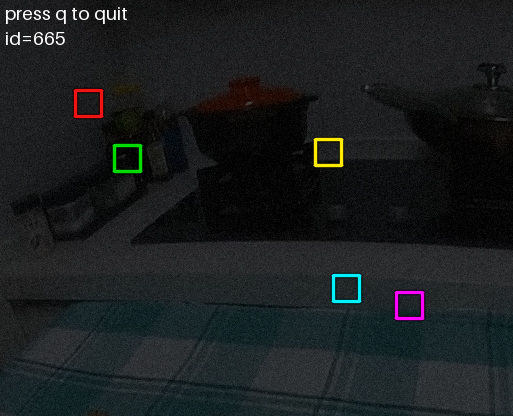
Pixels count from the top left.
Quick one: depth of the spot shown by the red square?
The spot shown by the red square sits about 106.3 cm away.
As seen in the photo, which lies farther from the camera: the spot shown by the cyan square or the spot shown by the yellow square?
That would be the spot shown by the yellow square.
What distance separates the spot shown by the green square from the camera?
Maybe 103.5 cm.
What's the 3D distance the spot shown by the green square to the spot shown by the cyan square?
63.8 cm
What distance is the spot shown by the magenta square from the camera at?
I'd estimate 55.2 cm.
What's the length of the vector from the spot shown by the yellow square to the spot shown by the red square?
I'd say 55.3 cm.
